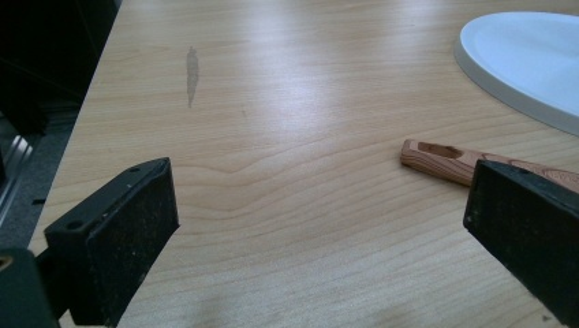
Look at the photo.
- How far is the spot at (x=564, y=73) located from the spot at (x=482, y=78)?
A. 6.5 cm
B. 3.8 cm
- A.
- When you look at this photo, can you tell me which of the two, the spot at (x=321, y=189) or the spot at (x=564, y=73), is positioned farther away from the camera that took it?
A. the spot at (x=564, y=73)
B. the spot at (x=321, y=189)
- A.
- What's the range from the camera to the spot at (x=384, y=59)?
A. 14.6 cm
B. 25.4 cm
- B.
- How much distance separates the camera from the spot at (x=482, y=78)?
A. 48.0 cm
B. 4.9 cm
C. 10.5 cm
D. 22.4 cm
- D.
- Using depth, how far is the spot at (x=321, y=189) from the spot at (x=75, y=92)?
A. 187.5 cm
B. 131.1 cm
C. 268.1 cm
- B.
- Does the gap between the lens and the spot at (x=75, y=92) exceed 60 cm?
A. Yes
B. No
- A.
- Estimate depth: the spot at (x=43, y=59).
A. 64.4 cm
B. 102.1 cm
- B.
